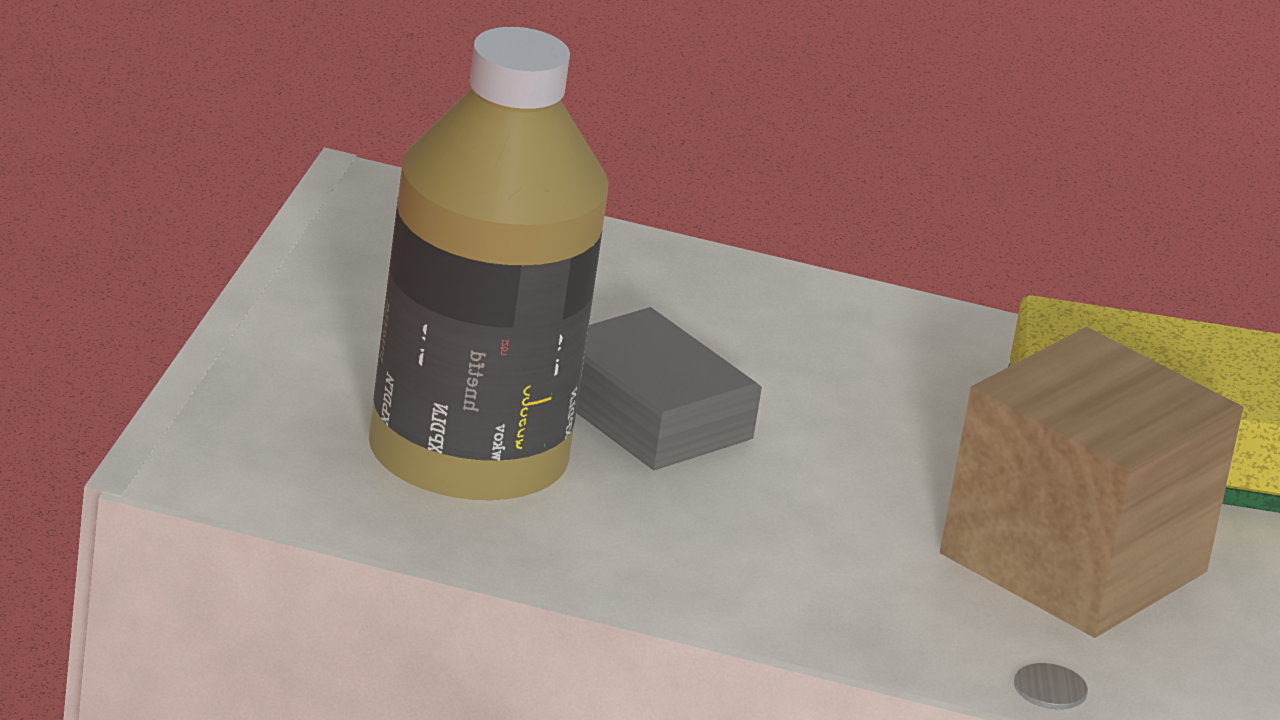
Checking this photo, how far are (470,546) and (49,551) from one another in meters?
0.869

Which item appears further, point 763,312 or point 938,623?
point 763,312

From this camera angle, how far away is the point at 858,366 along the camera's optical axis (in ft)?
5.677

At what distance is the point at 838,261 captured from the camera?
2793 millimetres

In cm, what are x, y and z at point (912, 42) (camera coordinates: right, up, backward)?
(16.3, 19.0, -304.2)

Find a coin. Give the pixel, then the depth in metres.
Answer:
(1050, 686), 1.569 metres

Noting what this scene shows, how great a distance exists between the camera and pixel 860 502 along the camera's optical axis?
1.653m

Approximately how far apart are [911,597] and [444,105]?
1.318 m

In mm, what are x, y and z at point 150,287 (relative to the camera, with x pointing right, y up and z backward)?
(-257, 38, -2669)

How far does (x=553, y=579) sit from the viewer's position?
5.212 ft

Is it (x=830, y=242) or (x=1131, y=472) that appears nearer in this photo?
(x=1131, y=472)

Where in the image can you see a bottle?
(491, 282)

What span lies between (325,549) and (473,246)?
0.346 ft

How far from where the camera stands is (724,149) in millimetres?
2890

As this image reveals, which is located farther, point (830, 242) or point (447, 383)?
point (830, 242)

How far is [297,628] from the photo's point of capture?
159.9 centimetres

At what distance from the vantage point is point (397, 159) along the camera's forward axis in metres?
2.828

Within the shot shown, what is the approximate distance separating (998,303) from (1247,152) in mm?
271

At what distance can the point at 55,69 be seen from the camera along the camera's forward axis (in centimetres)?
286.8
